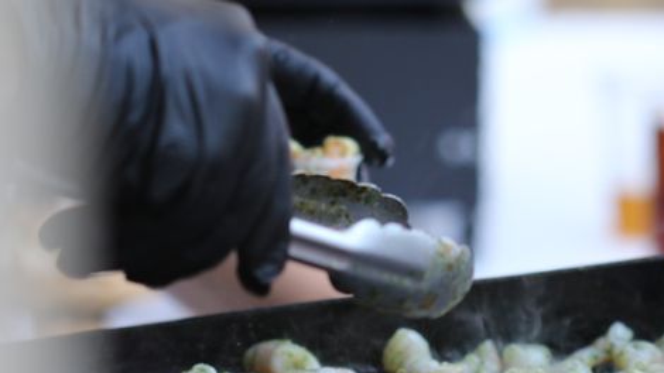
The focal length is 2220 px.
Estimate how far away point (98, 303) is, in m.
1.841
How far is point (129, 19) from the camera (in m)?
1.198
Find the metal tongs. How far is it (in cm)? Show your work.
Location: (376, 247)
Opposite edges: (293, 195), (461, 298)
Apparent size = sqrt((461 - 293)^2 + (298 - 195)^2) = 197 px
Actual size: about 11.1 cm
Distance = focal length * actual size / apparent size = 2220 * 11.1 / 197 = 125.1 cm
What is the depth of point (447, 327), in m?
1.478
